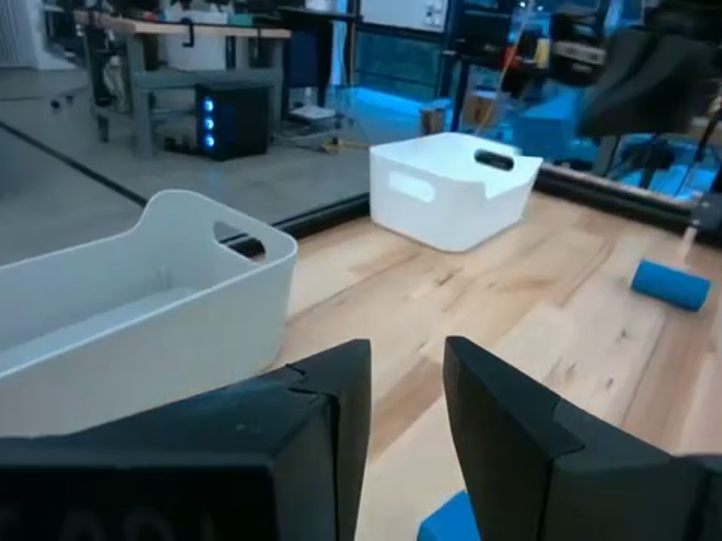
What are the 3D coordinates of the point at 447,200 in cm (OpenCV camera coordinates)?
(8.5, -6.9, 48.4)

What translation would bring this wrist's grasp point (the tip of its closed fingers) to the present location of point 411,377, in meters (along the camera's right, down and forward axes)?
(0.024, 0.052, 0.219)

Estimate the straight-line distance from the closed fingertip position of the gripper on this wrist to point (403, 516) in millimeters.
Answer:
161

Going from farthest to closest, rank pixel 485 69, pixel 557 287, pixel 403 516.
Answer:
pixel 485 69 > pixel 557 287 > pixel 403 516

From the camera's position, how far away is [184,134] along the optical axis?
341.0 centimetres

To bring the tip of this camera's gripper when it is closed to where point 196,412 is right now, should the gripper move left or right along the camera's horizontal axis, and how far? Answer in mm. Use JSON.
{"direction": "left", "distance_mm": 30}

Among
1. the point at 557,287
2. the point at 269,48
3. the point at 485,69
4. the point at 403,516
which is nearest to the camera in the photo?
the point at 403,516

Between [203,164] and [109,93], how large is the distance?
0.890 m

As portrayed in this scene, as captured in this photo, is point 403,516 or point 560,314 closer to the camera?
point 403,516

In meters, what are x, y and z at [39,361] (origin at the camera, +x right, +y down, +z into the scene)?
(-0.124, 0.035, 0.187)

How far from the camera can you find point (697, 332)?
16.58 inches

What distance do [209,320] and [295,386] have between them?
7.61 inches

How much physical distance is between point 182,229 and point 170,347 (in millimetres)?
145

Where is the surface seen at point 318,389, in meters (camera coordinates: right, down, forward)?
(-0.007, 0.018, 0.075)

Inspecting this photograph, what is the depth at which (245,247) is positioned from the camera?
1.461 ft

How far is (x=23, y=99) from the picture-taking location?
4.005m

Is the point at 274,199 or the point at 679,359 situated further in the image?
the point at 274,199

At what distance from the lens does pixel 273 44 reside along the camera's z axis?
142.40 inches

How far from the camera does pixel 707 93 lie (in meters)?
0.293

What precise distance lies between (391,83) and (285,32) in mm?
1482

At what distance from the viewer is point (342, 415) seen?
70 millimetres

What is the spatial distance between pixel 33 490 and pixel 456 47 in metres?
4.257

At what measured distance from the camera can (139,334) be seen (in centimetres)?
21.9

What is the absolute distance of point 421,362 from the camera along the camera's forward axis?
0.344 m

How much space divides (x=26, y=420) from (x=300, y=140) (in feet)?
12.172

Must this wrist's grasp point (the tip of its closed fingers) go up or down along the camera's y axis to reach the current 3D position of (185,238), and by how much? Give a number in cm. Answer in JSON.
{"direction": "up", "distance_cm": 4.4}

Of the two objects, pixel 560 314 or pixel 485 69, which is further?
pixel 485 69
